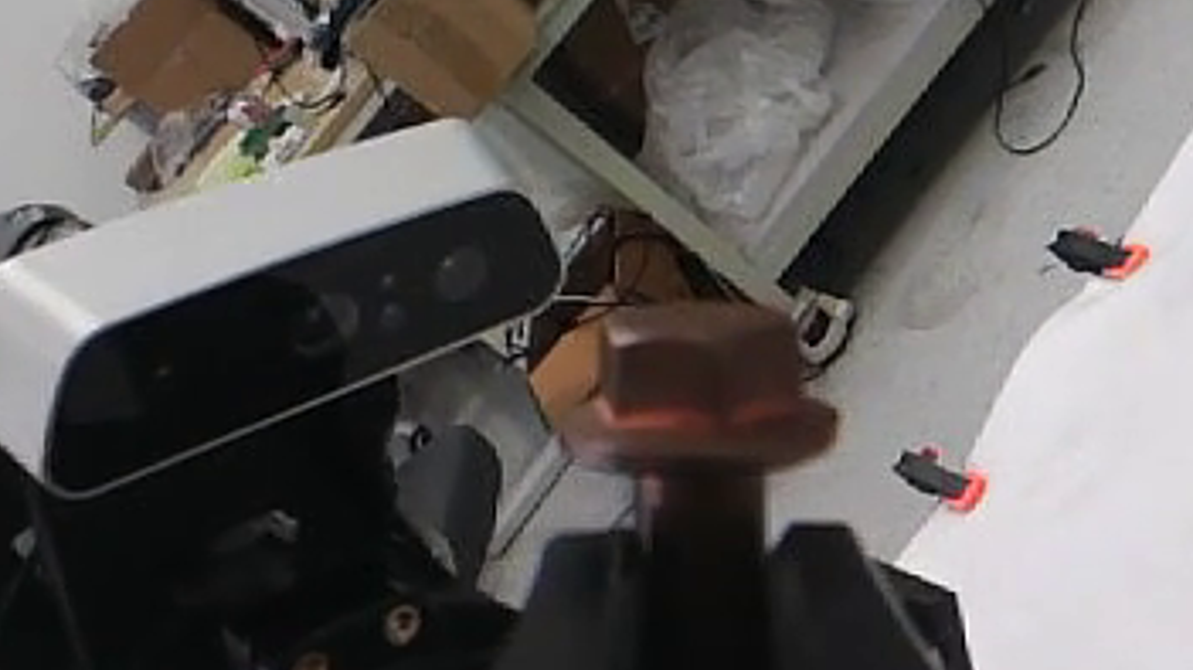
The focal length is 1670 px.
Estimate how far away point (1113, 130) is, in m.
2.286
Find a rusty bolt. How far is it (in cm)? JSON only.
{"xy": [705, 382], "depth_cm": 10.6}
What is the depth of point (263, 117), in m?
2.882
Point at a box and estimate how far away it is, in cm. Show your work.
Pixel: (181, 49)
Edges: (137, 101), (222, 8)
Size in the image = sqrt((222 - 137)^2 + (101 - 8)^2) = 126 px
Real size: about 25.6 cm
Depth = focal length * real size / size in the image = 1670 * 25.6 / 126 = 339.3 cm
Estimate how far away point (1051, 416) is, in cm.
69.5
